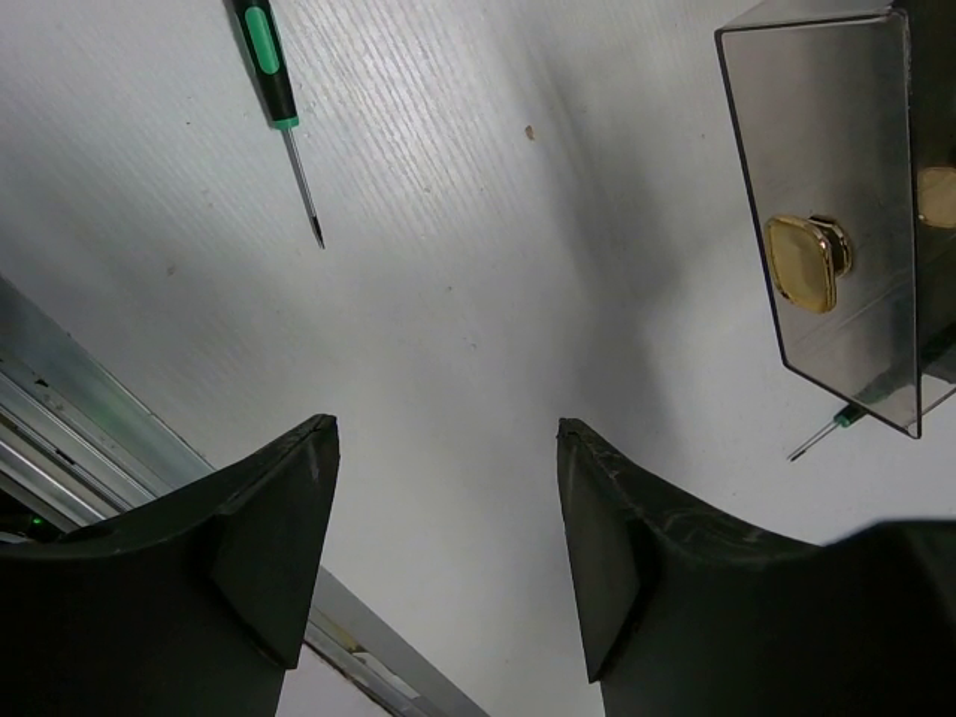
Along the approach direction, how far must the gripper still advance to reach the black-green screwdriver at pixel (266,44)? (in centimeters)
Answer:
13.3 centimeters forward.
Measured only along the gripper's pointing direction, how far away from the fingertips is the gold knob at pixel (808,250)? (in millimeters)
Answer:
Around 75 millimeters to go.
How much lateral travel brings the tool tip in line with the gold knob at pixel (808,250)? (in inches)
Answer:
About 4.8 inches to the right, I think.
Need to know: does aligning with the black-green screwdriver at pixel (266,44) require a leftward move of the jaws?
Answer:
yes
